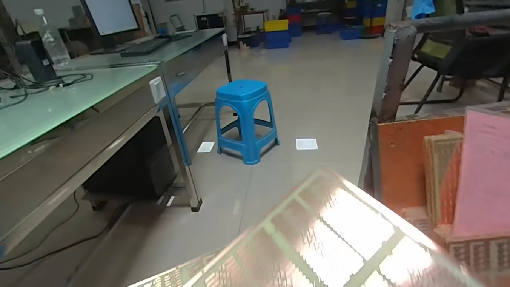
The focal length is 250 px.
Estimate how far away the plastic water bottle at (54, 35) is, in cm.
115.1
